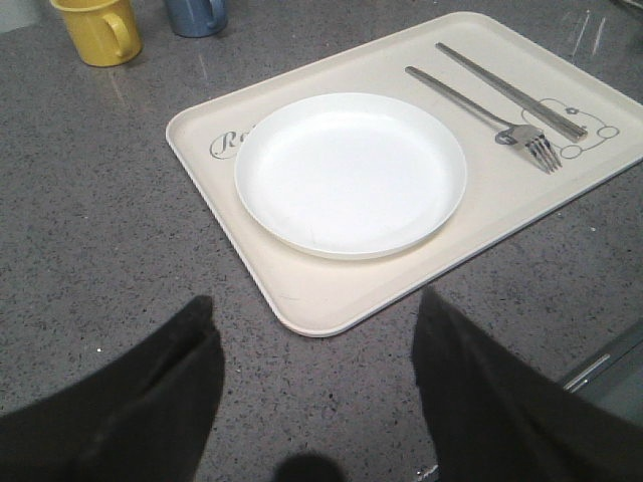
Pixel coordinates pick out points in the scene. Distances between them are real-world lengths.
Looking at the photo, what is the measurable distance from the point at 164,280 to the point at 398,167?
0.204 meters

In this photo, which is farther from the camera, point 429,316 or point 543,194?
point 543,194

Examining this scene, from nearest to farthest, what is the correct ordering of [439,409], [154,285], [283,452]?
[439,409] → [283,452] → [154,285]

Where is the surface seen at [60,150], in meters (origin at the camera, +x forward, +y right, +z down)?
(0.442, -0.233, -0.061)

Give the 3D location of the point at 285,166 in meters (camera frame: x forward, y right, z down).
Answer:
(0.415, -0.031, -0.044)

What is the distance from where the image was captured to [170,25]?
0.579 meters

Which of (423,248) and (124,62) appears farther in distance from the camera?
(124,62)

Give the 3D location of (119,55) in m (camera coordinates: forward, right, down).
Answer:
(0.514, -0.210, -0.169)

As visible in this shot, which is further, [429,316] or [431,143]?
[431,143]

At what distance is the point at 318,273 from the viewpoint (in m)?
0.345

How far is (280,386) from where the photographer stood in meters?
0.295

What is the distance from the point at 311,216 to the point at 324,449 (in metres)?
0.167

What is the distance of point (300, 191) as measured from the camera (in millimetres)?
395

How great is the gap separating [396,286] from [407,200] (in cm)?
8.0

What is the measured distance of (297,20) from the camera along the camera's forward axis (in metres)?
0.577

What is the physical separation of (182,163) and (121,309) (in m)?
0.130

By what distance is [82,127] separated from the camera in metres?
0.462

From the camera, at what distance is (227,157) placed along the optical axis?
426mm

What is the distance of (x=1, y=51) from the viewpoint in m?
0.556

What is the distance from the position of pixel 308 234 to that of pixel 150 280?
0.117m

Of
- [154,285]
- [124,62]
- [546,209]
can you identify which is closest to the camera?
[154,285]

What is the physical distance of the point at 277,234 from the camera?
351mm

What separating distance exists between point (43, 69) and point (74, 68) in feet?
0.110
